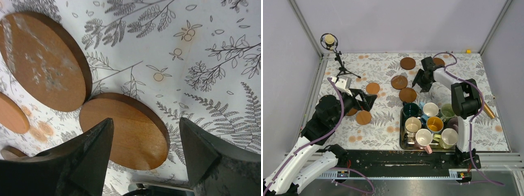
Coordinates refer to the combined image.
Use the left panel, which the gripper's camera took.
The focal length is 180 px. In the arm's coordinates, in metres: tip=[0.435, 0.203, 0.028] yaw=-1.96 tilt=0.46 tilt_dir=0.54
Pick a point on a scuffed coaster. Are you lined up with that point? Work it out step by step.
Scuffed coaster: pixel (42, 60)
Going straight down, the gripper lands at: (155, 106)
Error right in the image ≈ -0.115 m
Error up in the image ≈ 0.034 m
Image right, in the arm's axes = (cos(yaw), sin(yaw)) = (cos(-1.96), sin(-1.96)) = (-0.379, -0.925)
Image up, in the arm's axes = (-sin(yaw), cos(yaw)) = (0.925, -0.379)
Move = error right × image right + error up × image up = -0.115 × (-0.379, -0.925) + 0.034 × (0.925, -0.379) = (0.075, 0.093) m
Target = tip + move = (0.435, 0.203) + (0.075, 0.093) = (0.510, 0.296) m
Distance to move = √(0.075² + 0.093²) = 0.119 m
Lined up (within 0.02 m)? 0.119 ≥ 0.02, so no
